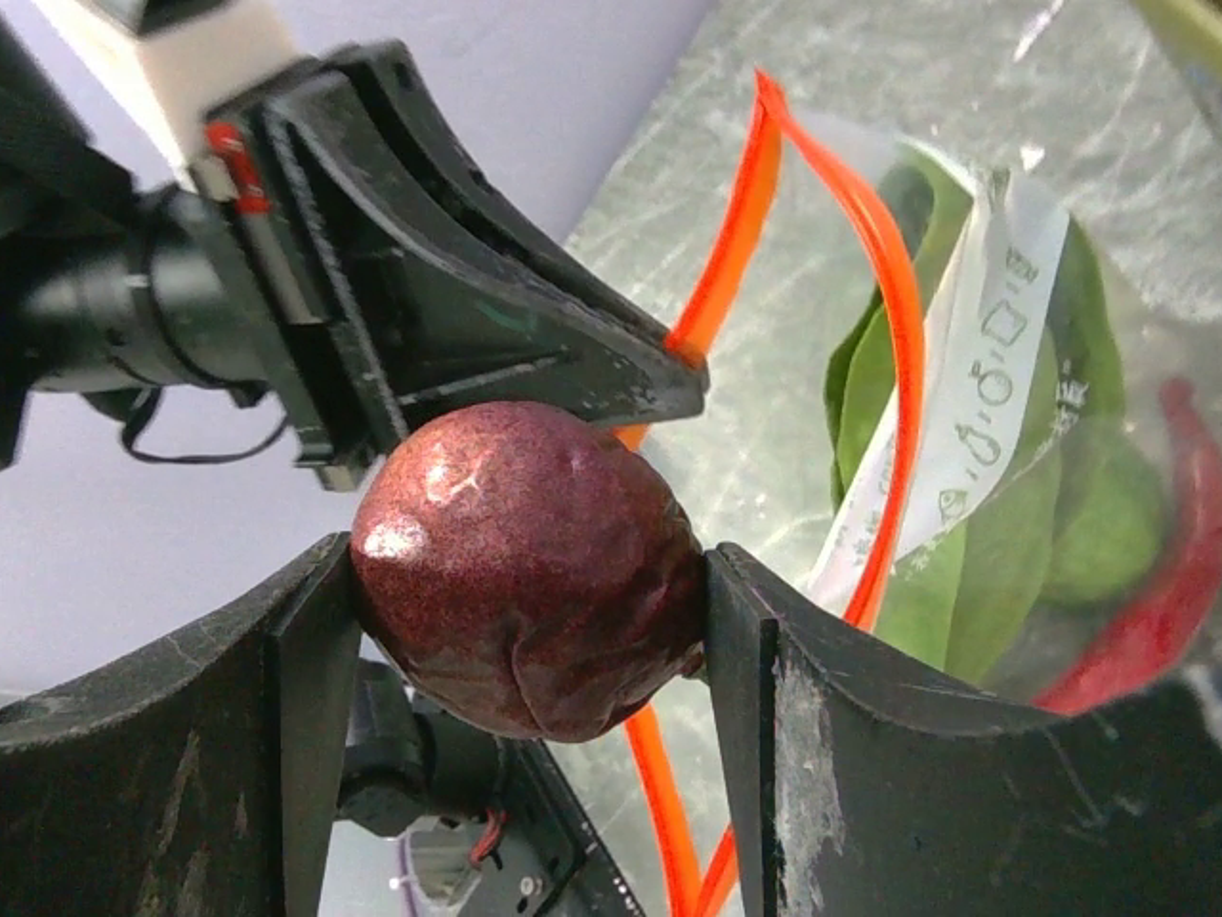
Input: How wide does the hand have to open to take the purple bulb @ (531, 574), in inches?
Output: 2.2 inches
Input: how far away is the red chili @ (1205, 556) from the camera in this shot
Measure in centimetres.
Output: 30.1 centimetres
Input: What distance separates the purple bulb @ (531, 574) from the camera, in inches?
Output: 4.7 inches
